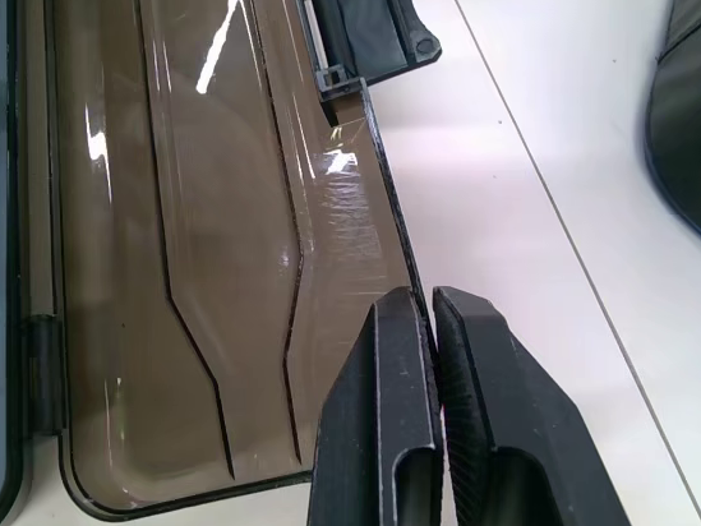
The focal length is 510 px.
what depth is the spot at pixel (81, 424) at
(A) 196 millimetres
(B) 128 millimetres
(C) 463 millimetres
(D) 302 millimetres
B
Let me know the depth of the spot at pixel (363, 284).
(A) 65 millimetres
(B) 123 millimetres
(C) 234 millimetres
B
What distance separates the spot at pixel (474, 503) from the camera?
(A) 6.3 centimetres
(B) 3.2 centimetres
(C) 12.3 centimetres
A
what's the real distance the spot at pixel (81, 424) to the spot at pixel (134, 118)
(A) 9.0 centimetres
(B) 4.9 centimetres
A
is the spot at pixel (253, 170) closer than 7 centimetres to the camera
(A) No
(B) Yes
A
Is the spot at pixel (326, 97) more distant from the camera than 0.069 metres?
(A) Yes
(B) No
A
